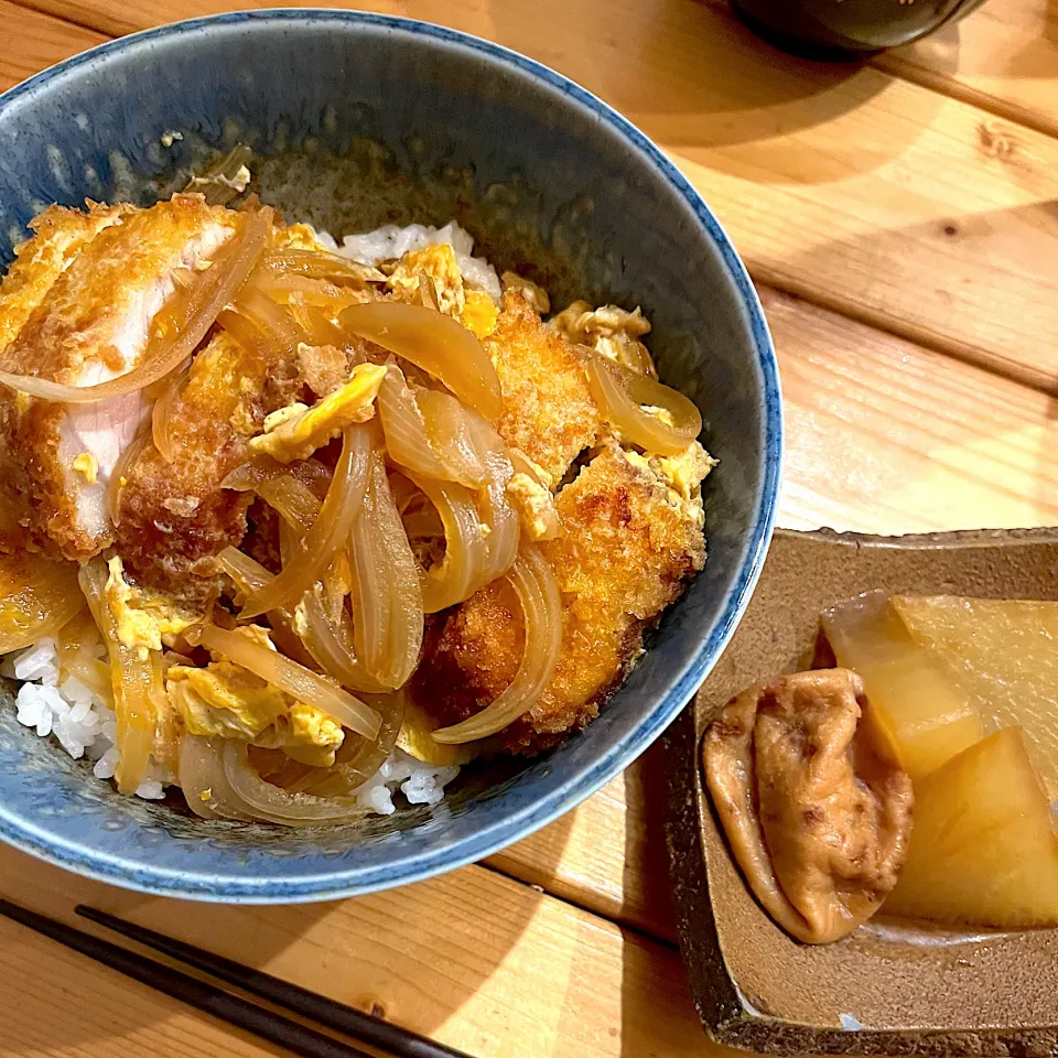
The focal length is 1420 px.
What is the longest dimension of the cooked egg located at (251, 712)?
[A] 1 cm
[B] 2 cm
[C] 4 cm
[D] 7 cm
C
